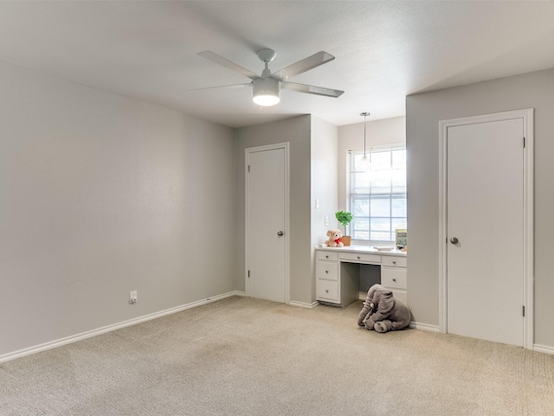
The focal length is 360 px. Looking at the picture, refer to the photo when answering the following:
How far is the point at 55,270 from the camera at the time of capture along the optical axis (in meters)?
3.14

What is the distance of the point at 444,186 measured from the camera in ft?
11.4

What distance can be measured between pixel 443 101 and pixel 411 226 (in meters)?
1.26

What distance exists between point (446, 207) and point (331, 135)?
1995 mm

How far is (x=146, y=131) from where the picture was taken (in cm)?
395

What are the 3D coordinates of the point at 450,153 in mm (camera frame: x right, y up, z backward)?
(1668, 525, -3444)

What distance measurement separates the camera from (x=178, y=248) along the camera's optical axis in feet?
14.1

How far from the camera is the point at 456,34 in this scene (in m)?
2.44

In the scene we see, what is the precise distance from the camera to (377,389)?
7.86 ft

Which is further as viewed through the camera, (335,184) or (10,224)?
(335,184)

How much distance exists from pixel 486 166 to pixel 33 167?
398cm

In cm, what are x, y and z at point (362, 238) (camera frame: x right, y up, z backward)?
(119, -42, -498)

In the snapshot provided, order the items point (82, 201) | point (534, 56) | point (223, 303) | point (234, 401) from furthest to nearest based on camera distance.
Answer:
point (223, 303)
point (82, 201)
point (534, 56)
point (234, 401)

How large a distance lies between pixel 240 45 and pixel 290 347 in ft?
8.15

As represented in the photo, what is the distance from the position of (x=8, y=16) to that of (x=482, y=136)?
3744 millimetres

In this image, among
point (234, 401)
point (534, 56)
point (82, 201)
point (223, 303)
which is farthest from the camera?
point (223, 303)

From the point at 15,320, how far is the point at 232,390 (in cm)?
191

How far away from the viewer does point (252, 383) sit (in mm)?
2474

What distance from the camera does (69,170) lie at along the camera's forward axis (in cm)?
327

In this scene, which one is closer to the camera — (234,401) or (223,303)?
(234,401)

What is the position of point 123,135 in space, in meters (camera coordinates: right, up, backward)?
(-1.61, 0.75, -3.73)

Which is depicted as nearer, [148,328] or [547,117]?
[547,117]

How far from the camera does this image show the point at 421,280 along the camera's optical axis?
361cm
